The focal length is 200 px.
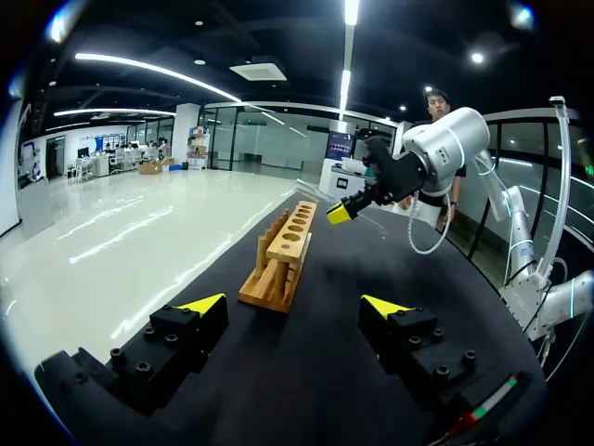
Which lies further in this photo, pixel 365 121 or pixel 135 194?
pixel 365 121

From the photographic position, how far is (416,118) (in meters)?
3.737

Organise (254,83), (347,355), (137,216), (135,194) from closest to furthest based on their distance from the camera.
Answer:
(347,355), (137,216), (135,194), (254,83)

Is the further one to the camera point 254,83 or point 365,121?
point 365,121

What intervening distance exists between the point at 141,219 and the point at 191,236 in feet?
3.563

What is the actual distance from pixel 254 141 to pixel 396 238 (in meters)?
5.785

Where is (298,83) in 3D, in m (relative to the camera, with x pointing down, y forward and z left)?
(-3.178, 3.487, 0.070)

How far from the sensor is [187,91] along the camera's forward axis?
3669mm

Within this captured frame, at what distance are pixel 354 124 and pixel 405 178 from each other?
18.369 ft

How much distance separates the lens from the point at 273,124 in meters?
5.241

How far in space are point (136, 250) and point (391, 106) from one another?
5320 mm

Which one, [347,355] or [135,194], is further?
[135,194]

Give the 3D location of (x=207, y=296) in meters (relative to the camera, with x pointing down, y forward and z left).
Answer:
(0.095, 0.230, 0.127)

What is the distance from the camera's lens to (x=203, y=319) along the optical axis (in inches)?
3.05

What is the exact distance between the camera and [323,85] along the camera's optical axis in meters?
3.450

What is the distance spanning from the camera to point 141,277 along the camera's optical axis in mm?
1208

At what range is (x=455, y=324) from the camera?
0.213m

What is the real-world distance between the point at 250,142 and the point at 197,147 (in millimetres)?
1733

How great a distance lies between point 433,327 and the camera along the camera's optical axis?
63 millimetres

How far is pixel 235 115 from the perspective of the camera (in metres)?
5.144

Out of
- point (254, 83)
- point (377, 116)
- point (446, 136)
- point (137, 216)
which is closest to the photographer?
point (446, 136)

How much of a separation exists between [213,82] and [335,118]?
3.529 metres

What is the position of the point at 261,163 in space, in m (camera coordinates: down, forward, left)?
(-1.915, 5.593, 1.213)
